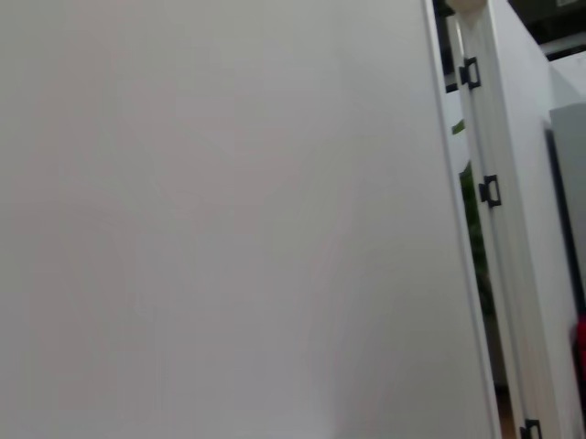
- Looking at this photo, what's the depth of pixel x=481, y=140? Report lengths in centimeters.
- It's about 225.2 cm away.
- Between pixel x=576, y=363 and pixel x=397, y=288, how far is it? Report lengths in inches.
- About 76.9 in apart.
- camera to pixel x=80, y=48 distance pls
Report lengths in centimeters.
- The camera is 53.5 cm from pixel x=80, y=48.
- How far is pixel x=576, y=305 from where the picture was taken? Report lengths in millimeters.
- Roughly 2864 mm from the viewpoint.
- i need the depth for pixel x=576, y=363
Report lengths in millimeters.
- Close to 2580 mm.
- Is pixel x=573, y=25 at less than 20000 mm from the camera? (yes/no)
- yes
